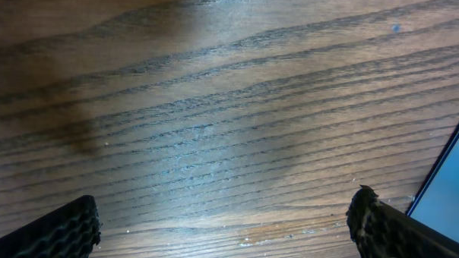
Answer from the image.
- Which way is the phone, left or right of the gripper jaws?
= right
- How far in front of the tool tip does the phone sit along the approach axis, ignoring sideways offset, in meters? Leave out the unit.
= 0.058
